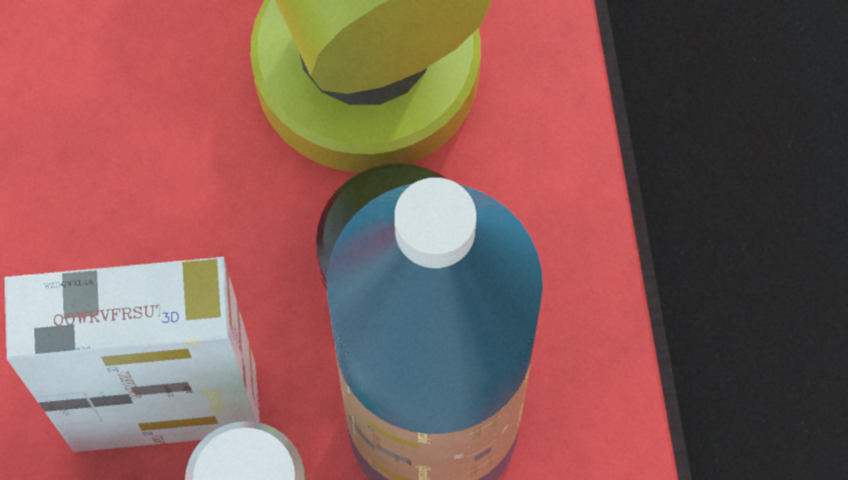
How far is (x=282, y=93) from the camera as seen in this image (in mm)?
1054

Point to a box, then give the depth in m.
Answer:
(133,352), 0.872 m

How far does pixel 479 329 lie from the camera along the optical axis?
0.781 meters

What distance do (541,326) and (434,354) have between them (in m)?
0.270

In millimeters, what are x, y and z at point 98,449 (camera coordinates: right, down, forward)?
(-167, 107, 1025)

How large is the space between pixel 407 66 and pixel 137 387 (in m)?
0.206

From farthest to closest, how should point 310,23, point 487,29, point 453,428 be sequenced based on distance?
point 487,29
point 310,23
point 453,428

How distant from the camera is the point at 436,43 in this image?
3.190ft

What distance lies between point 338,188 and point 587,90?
15.4 centimetres

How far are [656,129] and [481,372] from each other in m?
0.926

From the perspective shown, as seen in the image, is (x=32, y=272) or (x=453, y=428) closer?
(x=453, y=428)

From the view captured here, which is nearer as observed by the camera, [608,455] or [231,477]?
[231,477]

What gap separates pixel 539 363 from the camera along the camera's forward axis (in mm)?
1041

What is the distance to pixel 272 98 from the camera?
1.054 meters

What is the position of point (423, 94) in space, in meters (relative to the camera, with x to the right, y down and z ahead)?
(0.000, -0.077, 1.054)

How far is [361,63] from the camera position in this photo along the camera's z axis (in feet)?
3.135

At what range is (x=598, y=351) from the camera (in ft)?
3.423

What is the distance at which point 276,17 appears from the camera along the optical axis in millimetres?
1069
